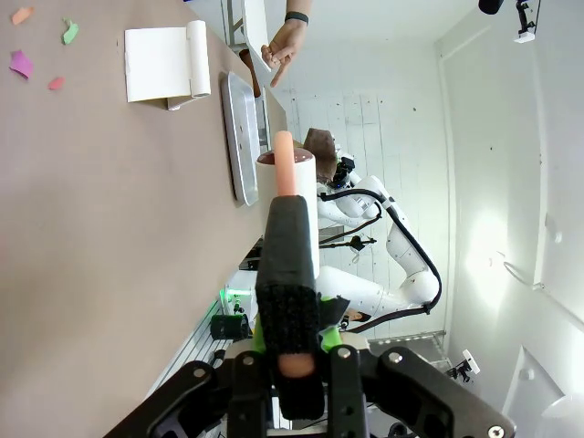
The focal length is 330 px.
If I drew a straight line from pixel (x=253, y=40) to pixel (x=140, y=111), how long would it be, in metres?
1.120
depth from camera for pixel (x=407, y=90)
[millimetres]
3928
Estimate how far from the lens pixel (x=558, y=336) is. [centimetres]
176.4
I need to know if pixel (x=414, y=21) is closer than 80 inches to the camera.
nope
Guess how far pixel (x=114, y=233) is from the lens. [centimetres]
33.0
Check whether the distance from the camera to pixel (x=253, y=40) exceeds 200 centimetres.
nope
